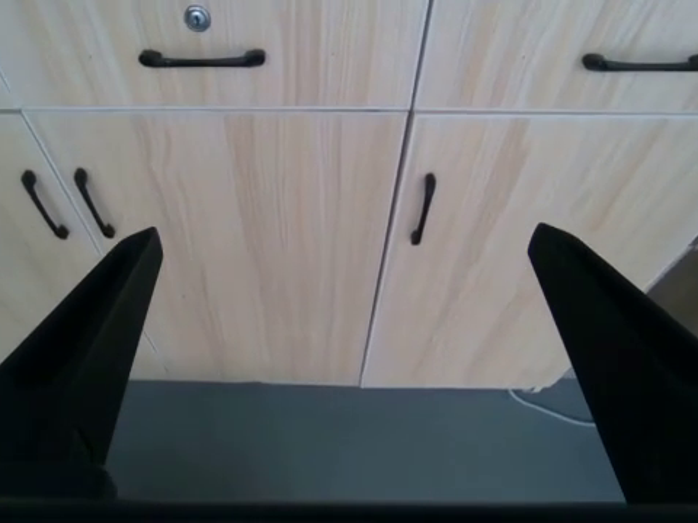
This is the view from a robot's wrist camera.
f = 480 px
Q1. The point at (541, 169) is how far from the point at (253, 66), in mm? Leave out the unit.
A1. 374

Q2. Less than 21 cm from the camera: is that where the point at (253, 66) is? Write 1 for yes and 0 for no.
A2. 0

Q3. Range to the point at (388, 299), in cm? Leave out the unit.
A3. 87.6

